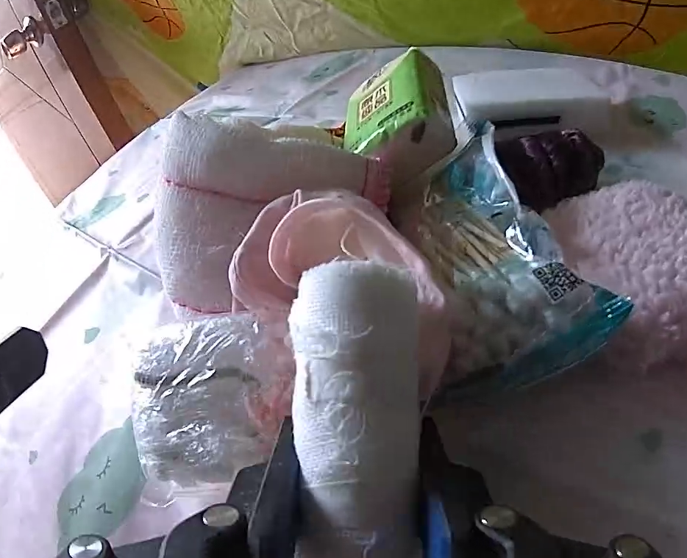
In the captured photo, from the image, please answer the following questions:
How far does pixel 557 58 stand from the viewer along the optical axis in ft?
1.014

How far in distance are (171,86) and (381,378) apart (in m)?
0.738

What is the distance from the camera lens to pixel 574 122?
220 mm

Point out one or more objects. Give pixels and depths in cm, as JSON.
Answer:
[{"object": "green tissue pack", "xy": [398, 110], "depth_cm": 18.2}, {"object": "rolled white towel", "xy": [356, 397], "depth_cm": 9.5}, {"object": "white box", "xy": [527, 95], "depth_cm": 22.2}, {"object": "pink cloth", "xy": [321, 242], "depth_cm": 13.8}]

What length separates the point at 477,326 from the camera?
117 mm

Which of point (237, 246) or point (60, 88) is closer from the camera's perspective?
point (237, 246)

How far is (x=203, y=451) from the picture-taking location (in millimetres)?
126

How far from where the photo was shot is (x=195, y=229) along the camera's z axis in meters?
0.161

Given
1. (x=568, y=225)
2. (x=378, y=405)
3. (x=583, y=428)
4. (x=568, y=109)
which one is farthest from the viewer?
(x=568, y=109)

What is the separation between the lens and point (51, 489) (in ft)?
0.510

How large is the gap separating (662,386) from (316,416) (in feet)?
0.368

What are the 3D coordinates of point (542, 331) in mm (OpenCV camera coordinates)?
(52, 13, 110)

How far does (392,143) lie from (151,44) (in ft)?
2.034

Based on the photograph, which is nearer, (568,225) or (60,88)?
(568,225)

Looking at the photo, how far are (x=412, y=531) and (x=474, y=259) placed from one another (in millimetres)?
81

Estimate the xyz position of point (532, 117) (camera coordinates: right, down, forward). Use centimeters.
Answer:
(10.2, -9.0, 22.2)

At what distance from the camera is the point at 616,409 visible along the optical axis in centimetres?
11.9

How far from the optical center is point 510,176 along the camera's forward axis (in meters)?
0.159
